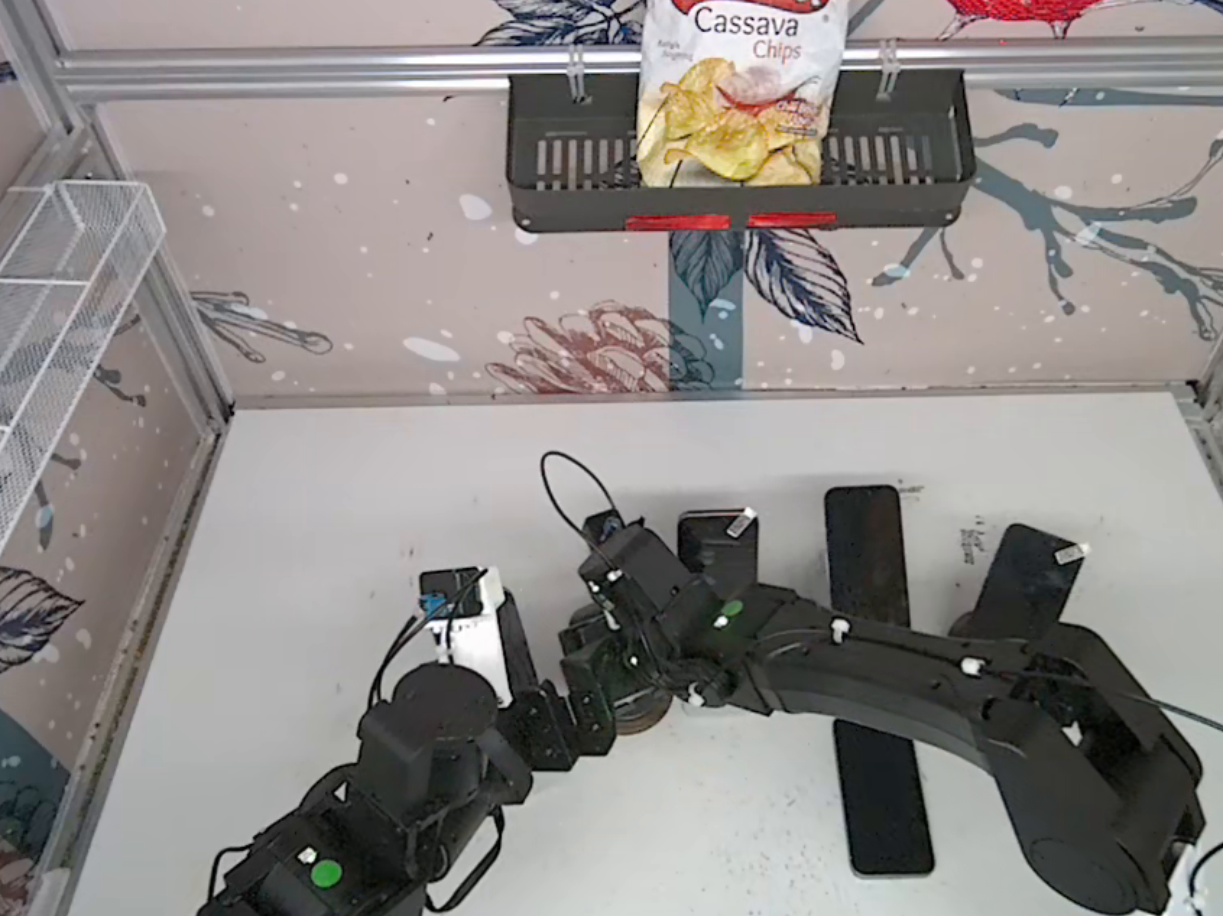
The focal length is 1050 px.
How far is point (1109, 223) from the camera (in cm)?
111.2
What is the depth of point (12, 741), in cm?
91.1
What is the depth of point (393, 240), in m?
1.117
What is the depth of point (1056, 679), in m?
0.564
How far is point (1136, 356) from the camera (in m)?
1.238
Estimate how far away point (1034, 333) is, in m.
1.230
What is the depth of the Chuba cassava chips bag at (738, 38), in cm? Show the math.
Edge pixels: (637, 29), (839, 46)
Physical span ~ 16.7 cm
Span in pixels = sqrt((839 - 637)**2 + (46 - 29)**2) = 203 px
Depth = focal length * physical span / span in pixels = 1050 * 16.7 / 203 = 86.4 cm
